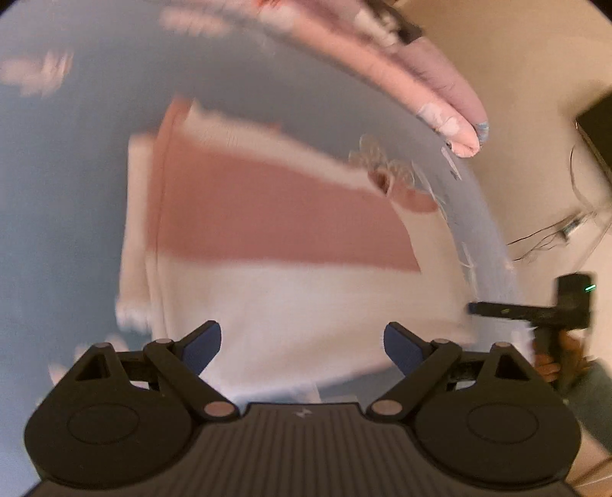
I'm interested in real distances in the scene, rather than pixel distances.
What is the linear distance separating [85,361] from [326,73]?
67.1 centimetres

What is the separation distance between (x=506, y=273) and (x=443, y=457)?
0.90 meters

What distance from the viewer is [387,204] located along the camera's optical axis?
0.38 m

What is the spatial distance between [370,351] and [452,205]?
507mm

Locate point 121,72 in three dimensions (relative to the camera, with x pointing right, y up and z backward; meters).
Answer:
(-0.225, 0.230, -0.242)

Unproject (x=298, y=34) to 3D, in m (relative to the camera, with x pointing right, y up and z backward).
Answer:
(-0.009, 0.523, -0.518)

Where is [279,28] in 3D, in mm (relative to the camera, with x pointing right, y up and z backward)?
(-54, 528, -497)

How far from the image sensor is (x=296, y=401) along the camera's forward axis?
0.707ft

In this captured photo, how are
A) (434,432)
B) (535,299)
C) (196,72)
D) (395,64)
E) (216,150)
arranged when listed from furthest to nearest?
(535,299) → (395,64) → (196,72) → (216,150) → (434,432)

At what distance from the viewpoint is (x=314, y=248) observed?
26.5 cm

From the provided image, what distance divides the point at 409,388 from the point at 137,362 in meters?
0.09

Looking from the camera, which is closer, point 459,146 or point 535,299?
point 459,146

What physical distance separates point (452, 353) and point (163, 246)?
18.3cm

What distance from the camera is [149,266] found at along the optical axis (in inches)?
6.71

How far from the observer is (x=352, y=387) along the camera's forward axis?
0.25m

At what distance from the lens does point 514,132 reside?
1.19m

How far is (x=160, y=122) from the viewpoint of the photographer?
9.91 inches

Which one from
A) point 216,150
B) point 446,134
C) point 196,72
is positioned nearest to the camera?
point 216,150

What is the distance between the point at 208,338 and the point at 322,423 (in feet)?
0.28

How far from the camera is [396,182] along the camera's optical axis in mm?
437

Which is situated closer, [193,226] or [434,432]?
[434,432]

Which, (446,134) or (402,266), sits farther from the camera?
(446,134)

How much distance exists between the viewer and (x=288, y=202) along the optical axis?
0.27m
